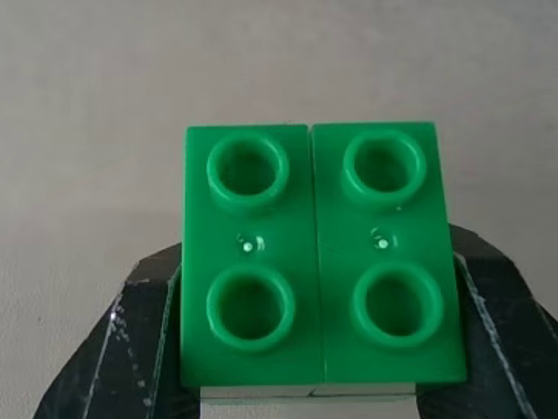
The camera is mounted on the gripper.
Q1. Depth reading at point x=45, y=99?
Options: 25 centimeters | 13 centimeters
A1. 13 centimeters

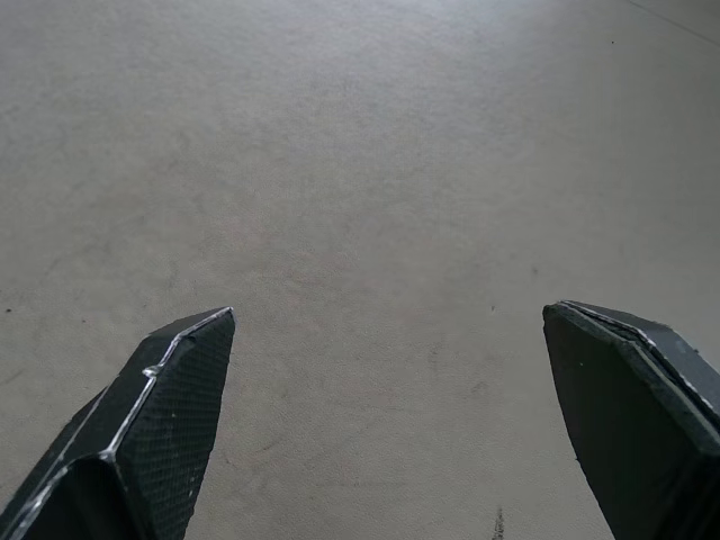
Q2. Depth reading at point x=84, y=80?
Options: 9 centimeters | 17 centimeters
A2. 17 centimeters

